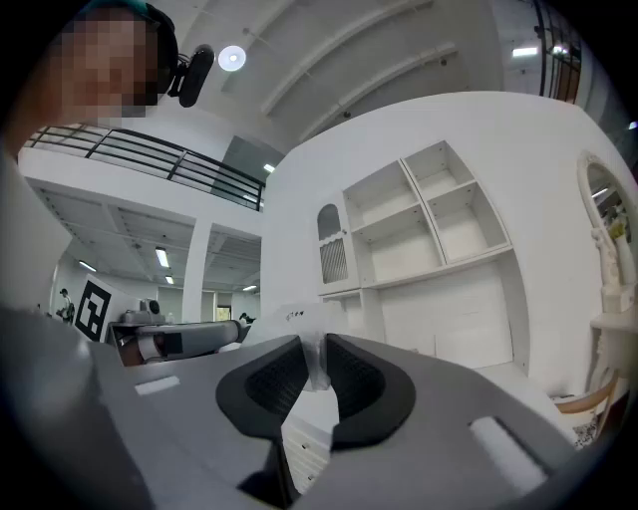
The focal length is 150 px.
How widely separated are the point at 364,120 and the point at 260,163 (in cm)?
301.5

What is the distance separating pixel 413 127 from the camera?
887 mm

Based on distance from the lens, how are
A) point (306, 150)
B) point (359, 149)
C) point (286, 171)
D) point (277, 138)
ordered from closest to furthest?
point (359, 149) → point (306, 150) → point (286, 171) → point (277, 138)

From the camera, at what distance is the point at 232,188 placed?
2401 millimetres

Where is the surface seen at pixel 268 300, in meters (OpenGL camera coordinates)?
(-0.650, -0.560, -1.812)

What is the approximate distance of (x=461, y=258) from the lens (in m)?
0.466

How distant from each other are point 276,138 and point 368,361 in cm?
442.4

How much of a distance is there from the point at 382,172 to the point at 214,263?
403.8 centimetres

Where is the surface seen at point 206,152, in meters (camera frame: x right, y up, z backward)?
(-2.278, 2.082, -2.255)

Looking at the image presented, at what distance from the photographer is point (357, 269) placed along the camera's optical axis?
2.503 ft

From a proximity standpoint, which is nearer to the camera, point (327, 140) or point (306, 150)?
point (327, 140)

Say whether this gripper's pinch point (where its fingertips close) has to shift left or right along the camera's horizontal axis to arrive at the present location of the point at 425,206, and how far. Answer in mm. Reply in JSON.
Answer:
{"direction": "right", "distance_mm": 487}

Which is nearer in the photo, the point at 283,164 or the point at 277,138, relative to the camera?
the point at 283,164

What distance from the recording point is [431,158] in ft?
2.160

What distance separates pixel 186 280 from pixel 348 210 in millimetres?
1786

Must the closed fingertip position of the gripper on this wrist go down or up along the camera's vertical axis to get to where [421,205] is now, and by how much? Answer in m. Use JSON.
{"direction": "up", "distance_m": 0.287}

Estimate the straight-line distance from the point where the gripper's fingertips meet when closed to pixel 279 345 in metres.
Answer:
0.028

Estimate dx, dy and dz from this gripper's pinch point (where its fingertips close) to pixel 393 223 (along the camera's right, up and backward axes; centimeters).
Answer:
(41.1, 23.3, -66.9)

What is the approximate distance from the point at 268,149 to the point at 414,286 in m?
3.960

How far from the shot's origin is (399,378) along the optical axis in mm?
47

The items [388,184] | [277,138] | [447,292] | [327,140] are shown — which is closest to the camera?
[447,292]

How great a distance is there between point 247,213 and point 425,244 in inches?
91.37

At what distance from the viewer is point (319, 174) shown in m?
1.568

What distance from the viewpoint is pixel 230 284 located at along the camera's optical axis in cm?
508.3

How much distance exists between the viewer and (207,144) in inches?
89.74

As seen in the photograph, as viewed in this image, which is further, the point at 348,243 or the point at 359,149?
the point at 359,149

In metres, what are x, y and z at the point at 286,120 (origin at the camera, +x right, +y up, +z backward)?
(-0.914, 3.723, -3.240)
